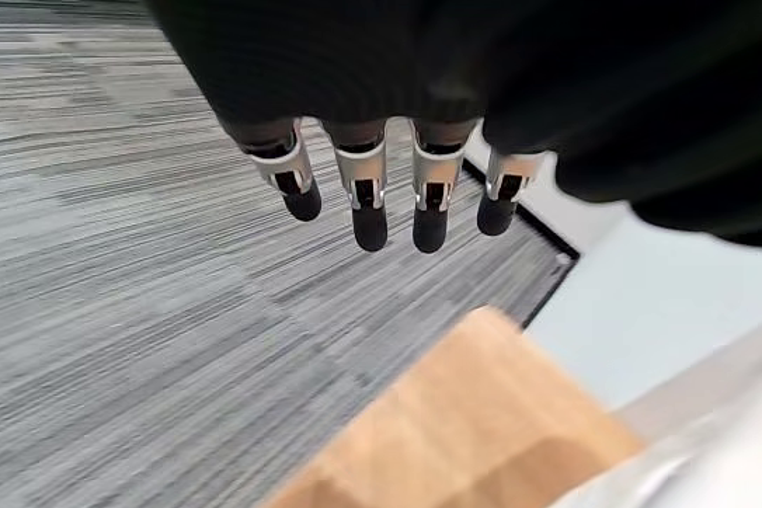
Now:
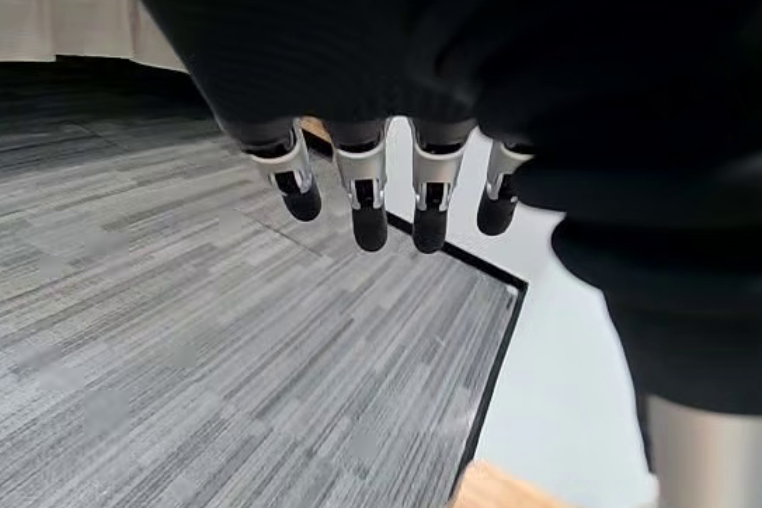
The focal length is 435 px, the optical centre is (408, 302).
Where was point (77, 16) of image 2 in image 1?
out of view
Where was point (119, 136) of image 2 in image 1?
hidden
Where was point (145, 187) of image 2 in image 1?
hidden
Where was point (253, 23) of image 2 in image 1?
on the gripper
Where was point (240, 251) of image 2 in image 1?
hidden
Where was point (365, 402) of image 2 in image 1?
[384, 319]
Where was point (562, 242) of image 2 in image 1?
on the gripper
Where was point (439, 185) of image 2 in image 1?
on the gripper
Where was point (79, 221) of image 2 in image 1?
[150, 80]
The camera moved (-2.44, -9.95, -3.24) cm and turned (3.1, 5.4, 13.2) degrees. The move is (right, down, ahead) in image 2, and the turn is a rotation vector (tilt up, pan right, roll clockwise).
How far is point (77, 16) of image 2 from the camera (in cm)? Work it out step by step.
In image 1: out of view, so can't triangulate
Estimated depth ≈ 94.2 cm
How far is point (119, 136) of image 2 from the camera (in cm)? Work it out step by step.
In image 1: hidden, so can't triangulate
Estimated depth ≈ 108.4 cm
